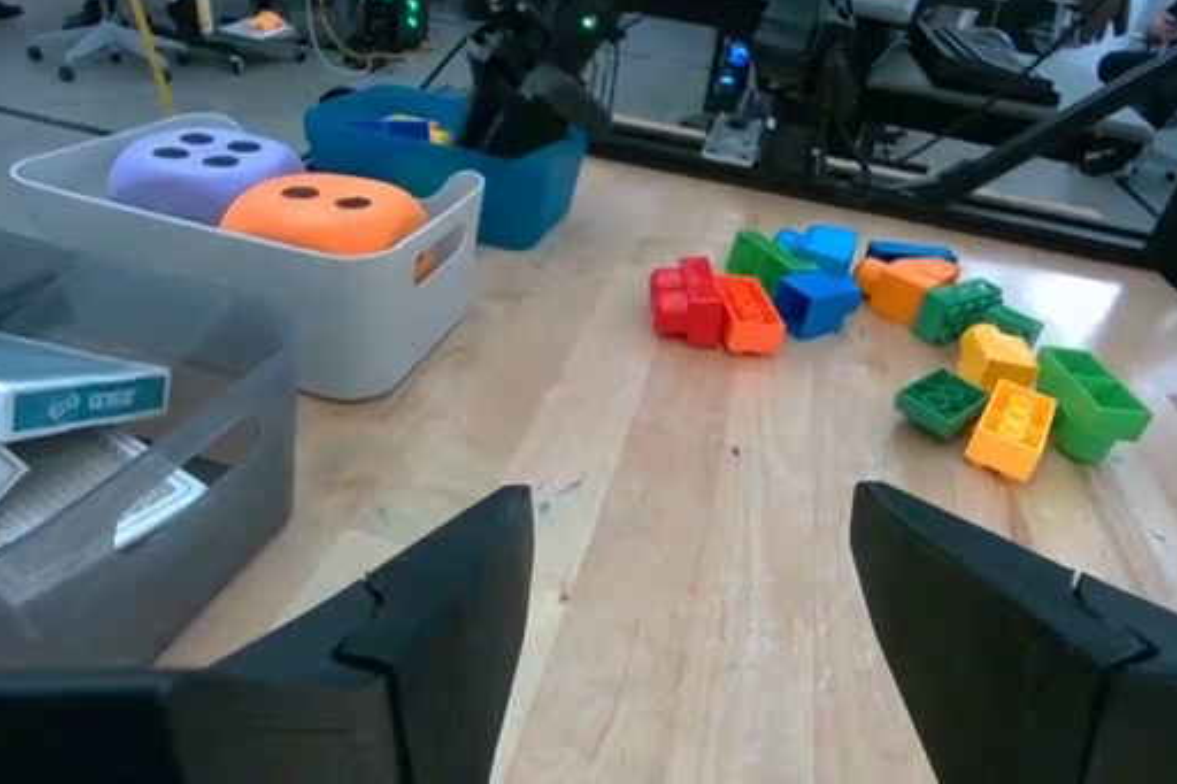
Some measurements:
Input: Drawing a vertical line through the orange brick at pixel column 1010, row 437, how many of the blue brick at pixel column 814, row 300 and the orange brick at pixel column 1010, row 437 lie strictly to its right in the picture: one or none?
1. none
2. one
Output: 1.
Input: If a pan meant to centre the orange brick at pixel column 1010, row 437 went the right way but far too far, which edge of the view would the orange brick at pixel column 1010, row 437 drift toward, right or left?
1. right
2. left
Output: 2.
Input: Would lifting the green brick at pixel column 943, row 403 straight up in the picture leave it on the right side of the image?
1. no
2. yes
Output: 2.
